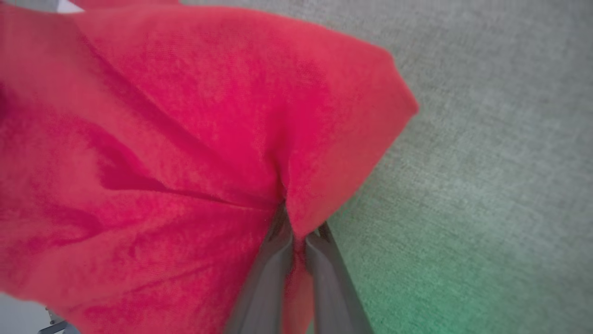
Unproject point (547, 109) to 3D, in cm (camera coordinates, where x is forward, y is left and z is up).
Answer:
(7.4, -8.7, 1.9)

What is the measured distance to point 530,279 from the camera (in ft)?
0.23

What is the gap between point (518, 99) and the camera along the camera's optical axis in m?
0.08

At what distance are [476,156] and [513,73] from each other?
33 mm

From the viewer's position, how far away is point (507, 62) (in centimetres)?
7.8

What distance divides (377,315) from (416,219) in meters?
0.04

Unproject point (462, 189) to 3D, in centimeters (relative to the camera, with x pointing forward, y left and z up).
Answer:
(7.8, -5.8, -0.8)

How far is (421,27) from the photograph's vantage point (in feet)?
0.28

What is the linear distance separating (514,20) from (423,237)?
0.09 m

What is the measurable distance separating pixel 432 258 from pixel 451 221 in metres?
0.01

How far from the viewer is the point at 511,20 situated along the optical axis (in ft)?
0.26

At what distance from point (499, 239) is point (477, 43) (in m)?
0.07

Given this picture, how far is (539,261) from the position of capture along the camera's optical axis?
0.234 ft

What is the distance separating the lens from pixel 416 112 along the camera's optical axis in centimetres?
8.3

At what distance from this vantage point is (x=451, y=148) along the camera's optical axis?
8.0cm

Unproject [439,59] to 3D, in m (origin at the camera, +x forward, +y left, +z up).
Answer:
(0.083, -0.054, 0.040)

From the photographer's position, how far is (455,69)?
0.08 m
